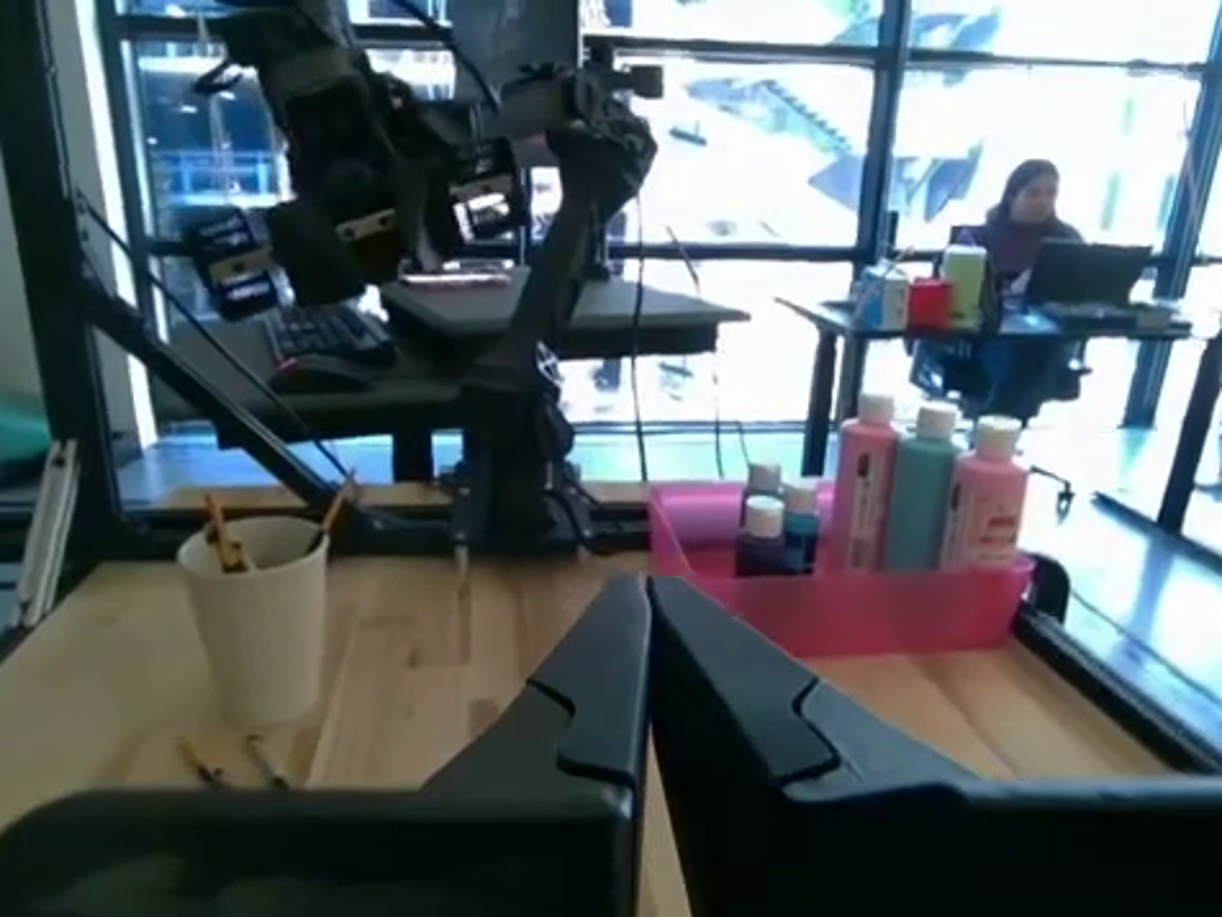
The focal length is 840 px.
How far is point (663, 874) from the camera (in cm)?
40.0
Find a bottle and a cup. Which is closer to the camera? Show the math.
Bottle: pixel (992, 479), depth ≈ 56.3 cm
Cup: pixel (258, 607), depth ≈ 46.2 cm
Comparison: 46.2 < 56.3
Closer to the camera: cup
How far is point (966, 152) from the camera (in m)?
3.546
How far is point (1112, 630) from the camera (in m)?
2.276
